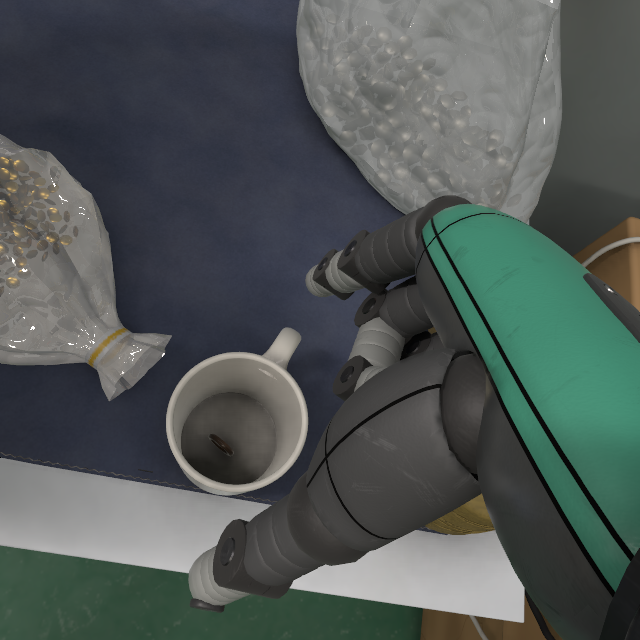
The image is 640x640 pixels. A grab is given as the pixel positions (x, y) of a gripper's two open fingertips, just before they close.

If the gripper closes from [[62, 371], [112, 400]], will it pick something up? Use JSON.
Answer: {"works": false, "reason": "slips"}

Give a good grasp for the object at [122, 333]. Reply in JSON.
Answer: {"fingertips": [[94, 337], [128, 366]]}

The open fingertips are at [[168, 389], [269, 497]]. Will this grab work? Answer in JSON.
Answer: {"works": true}

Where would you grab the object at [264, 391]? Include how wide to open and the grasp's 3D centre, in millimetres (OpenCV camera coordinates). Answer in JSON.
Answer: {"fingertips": [[178, 403], [276, 481]], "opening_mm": 90, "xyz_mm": [-67, 88, 398]}

